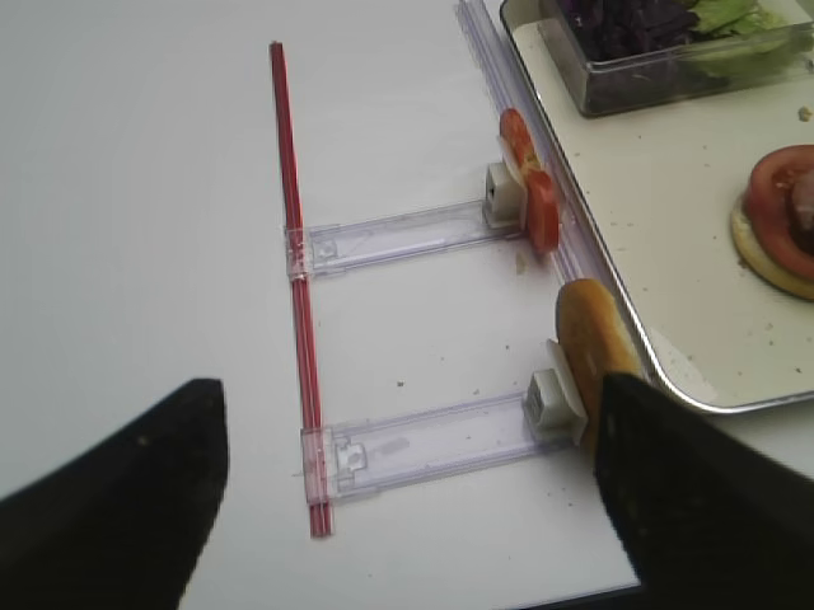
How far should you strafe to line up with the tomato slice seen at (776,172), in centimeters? Right 22.2 centimeters
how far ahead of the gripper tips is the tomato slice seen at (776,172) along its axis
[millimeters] About 268 millimeters
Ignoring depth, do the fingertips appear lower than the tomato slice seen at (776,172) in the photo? Yes
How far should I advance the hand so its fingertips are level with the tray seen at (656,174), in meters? About 0.310 meters
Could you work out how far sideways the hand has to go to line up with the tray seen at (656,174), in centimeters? Right 16.8 centimeters
